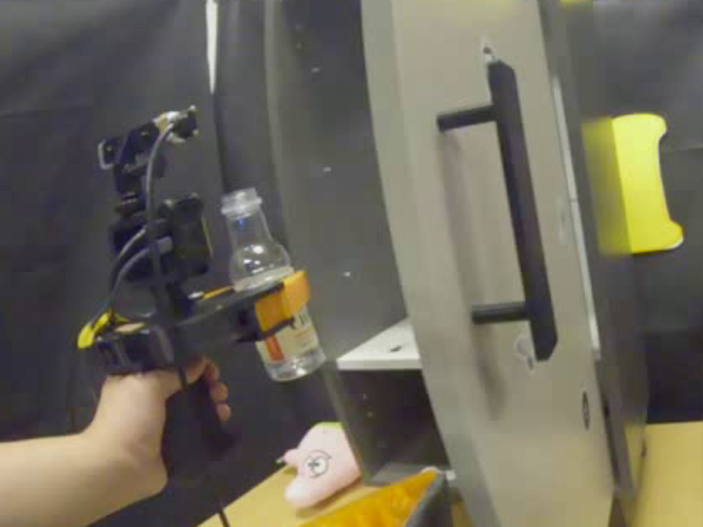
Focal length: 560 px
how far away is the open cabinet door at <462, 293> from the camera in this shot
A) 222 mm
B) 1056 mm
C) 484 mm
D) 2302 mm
A) 222 mm
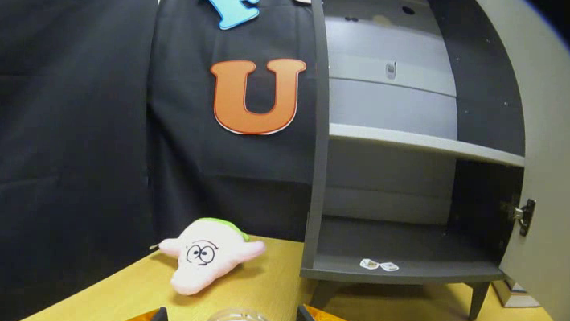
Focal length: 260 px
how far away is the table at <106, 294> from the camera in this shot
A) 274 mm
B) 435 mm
A) 274 mm
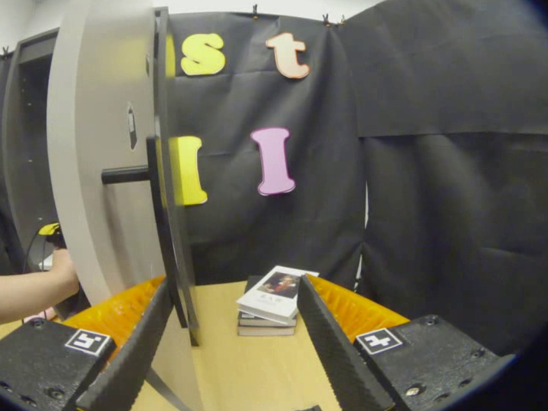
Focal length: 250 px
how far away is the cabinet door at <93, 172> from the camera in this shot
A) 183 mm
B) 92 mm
B) 92 mm
